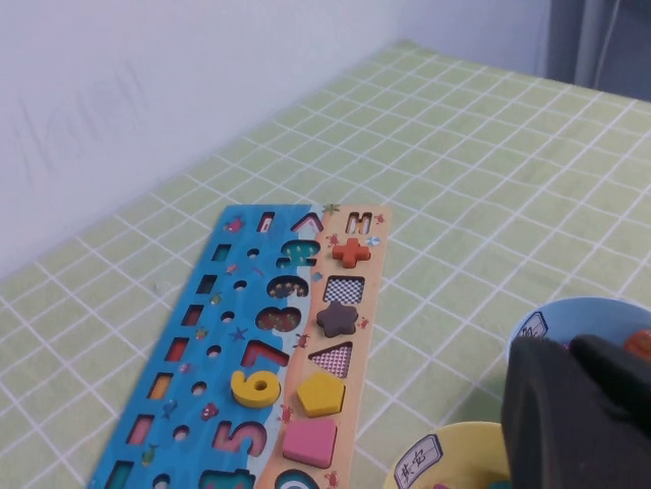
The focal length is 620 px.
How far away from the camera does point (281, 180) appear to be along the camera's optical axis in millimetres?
742

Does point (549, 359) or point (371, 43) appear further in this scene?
point (371, 43)

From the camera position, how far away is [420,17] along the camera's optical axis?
1012mm

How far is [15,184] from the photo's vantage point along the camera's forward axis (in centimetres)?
62.8

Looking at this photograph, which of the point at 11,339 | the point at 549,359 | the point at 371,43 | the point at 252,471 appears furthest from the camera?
the point at 371,43

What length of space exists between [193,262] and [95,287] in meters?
0.102

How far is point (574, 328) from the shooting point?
17.77 inches

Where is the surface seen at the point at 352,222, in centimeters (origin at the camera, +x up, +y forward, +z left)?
(3.0, 65.1, -2.6)

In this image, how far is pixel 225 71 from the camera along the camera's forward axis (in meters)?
0.760

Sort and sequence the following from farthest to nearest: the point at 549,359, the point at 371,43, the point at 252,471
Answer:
1. the point at 371,43
2. the point at 252,471
3. the point at 549,359

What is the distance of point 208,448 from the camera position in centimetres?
45.4

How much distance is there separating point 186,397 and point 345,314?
14.9cm

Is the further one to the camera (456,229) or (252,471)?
(456,229)

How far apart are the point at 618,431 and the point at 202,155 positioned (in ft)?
2.445

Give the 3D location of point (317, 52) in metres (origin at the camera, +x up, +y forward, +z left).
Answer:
(0.277, 0.869, 0.014)

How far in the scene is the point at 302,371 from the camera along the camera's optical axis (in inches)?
19.76

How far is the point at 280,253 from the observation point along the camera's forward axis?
2.049ft

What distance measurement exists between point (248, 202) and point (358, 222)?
144mm

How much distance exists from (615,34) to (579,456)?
154.3 centimetres

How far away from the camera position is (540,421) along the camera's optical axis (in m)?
0.089

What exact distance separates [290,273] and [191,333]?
0.109 m

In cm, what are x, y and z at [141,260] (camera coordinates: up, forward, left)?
(-1.0, 65.8, 19.7)

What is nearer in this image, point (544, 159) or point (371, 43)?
point (544, 159)
